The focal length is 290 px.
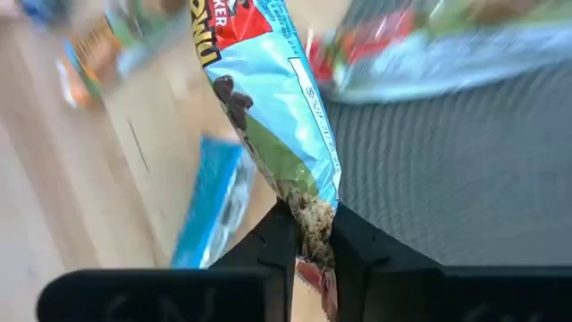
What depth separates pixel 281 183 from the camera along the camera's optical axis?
0.287 ft

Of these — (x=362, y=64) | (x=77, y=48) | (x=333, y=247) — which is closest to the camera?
(x=333, y=247)

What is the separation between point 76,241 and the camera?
7.55 inches

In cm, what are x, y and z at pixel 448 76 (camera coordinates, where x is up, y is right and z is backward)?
(3.9, 7.7, -13.6)

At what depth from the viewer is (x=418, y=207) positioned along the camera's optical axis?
152 millimetres

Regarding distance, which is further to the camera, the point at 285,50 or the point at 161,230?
the point at 161,230

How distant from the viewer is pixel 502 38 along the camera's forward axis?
125mm

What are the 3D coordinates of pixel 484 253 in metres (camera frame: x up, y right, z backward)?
(-0.047, 0.102, -0.147)

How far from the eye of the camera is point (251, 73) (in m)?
0.089

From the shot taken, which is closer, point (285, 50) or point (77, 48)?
point (285, 50)

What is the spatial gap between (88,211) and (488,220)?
236 millimetres

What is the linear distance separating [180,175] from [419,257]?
0.489 feet

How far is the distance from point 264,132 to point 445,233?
119 millimetres

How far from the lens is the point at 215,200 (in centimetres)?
15.1

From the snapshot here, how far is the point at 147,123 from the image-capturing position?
7.14 inches

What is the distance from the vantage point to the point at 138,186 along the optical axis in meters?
0.183

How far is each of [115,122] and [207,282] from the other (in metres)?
0.185
